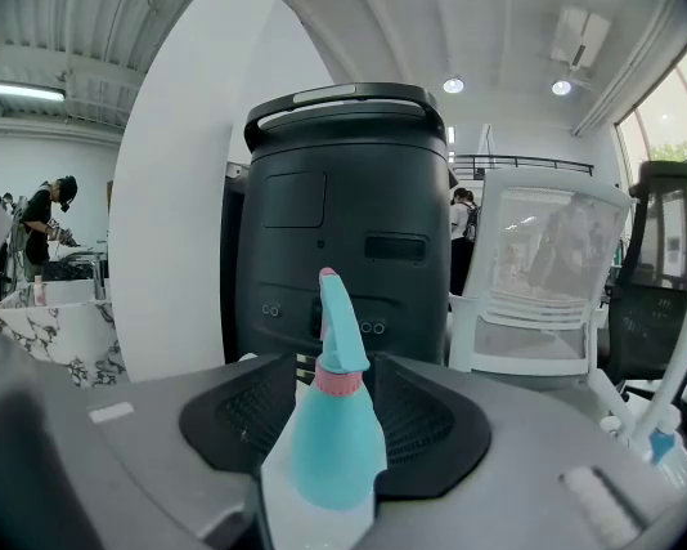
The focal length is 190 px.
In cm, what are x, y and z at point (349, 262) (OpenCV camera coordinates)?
(1.1, -2.5, 37.7)

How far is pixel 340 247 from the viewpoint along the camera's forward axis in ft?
1.24

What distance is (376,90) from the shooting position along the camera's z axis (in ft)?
0.88

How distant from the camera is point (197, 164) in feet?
1.04

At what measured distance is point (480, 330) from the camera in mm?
449

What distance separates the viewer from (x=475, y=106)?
3.47 m

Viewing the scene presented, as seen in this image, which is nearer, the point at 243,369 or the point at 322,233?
the point at 243,369

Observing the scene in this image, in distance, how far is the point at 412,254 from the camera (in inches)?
14.26

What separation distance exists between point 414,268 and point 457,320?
23.9 cm

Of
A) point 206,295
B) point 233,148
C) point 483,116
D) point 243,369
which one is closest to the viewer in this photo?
point 243,369

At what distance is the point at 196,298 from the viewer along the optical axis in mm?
373

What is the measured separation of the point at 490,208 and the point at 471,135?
6267mm

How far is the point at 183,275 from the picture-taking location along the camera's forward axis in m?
0.34

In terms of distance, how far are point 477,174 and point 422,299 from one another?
619.0 cm

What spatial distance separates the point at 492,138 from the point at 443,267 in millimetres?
6397

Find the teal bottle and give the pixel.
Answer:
(338, 454)

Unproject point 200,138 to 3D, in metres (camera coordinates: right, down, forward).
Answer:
(-0.317, -0.299, 0.304)

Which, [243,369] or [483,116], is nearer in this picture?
[243,369]
